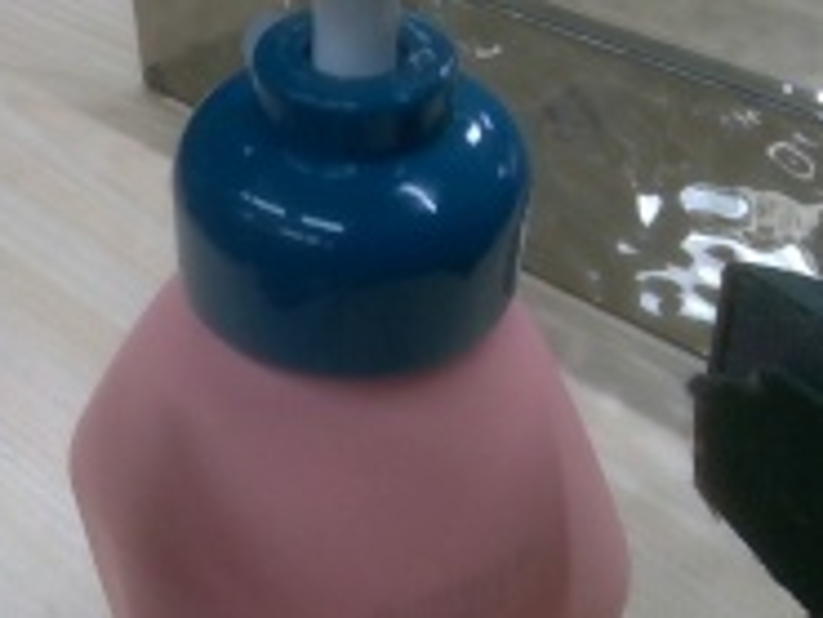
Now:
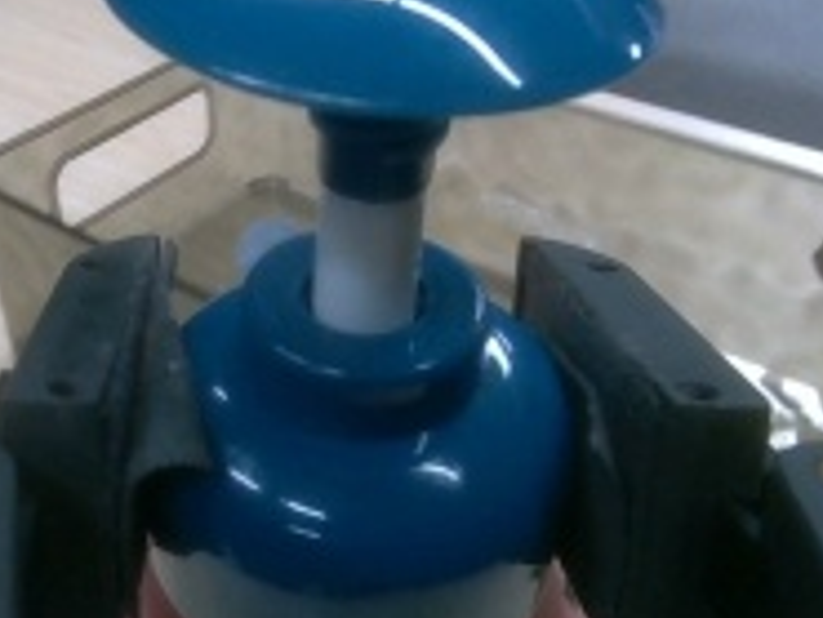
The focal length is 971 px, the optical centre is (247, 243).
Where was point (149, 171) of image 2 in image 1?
out of view
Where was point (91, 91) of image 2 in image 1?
out of view
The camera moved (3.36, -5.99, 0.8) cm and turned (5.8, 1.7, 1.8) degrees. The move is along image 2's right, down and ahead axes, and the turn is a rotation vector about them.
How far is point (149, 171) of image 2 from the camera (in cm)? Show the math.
Match in image 1: out of view, so can't triangulate
Estimated depth ≈ 44.6 cm
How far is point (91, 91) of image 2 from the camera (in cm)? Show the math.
Match in image 1: out of view, so can't triangulate
Estimated depth ≈ 51.5 cm
